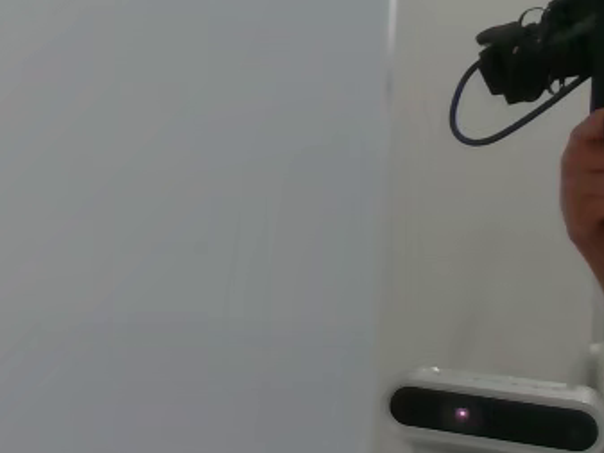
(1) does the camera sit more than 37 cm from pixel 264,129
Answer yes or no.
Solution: Yes.
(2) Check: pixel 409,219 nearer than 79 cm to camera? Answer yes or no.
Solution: No.
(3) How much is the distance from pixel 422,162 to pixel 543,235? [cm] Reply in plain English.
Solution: They're about 21.5 cm apart.
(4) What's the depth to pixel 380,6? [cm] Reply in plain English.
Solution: That's 84.2 cm.
